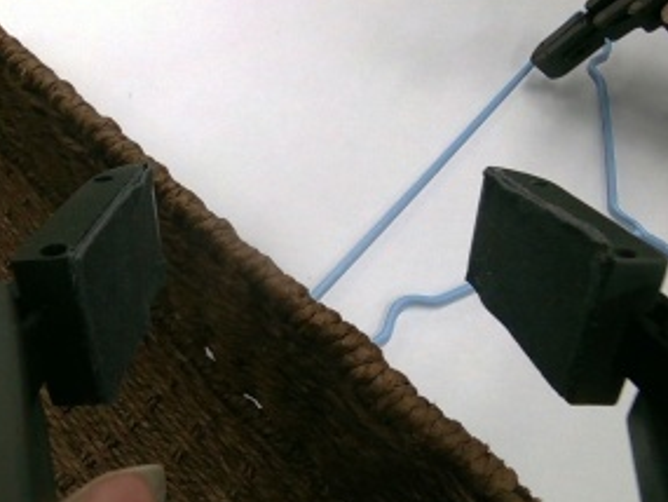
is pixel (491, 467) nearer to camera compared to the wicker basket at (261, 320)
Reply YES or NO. YES
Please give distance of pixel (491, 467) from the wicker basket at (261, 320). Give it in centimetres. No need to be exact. ~7 cm
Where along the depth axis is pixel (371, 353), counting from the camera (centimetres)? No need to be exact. ~12 cm
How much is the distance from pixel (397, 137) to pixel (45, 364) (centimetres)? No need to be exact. ~28 cm
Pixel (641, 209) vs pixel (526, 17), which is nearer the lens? pixel (641, 209)
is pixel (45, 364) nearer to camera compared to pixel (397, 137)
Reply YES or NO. YES
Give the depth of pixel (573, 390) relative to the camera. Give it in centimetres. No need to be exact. ~9 cm
